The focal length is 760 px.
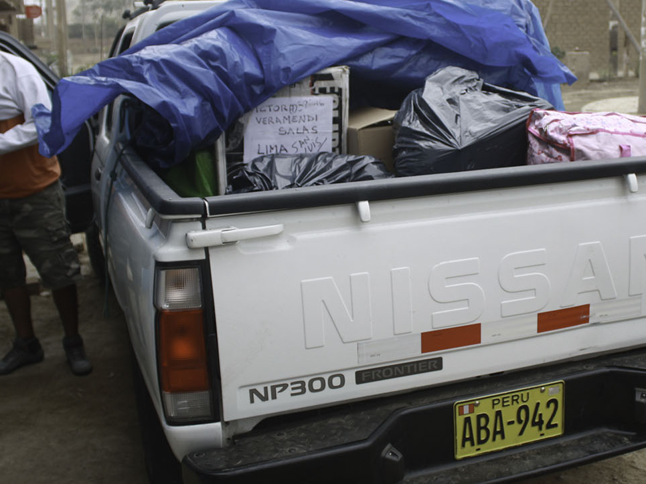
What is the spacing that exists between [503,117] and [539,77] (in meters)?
0.91

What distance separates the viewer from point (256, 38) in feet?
10.2

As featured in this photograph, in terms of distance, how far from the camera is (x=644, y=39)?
12.8 m

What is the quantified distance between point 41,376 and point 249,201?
9.17ft

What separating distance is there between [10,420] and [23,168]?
1227 mm

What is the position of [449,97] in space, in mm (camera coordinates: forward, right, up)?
(2920, 492, 561)

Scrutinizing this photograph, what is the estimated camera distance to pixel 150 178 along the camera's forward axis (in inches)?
96.7

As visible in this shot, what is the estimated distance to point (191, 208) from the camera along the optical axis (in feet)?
6.54

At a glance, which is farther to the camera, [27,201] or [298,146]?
[27,201]

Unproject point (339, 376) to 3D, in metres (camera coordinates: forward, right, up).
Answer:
(2.16, 0.05, -0.38)

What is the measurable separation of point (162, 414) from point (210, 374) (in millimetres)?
208

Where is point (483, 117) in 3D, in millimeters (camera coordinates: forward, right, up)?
(2833, 607, 470)

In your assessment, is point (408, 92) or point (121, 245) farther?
point (408, 92)

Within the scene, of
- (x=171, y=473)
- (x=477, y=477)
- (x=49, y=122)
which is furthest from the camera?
(x=49, y=122)

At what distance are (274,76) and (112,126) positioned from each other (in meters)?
1.58

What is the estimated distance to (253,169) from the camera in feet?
9.19

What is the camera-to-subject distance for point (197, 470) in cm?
200

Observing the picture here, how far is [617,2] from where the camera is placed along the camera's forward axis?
2156cm

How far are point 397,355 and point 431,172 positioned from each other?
0.81 metres

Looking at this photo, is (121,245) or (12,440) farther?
(12,440)

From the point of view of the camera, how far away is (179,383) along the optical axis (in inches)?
81.4

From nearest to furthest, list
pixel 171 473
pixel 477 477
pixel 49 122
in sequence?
pixel 477 477, pixel 171 473, pixel 49 122
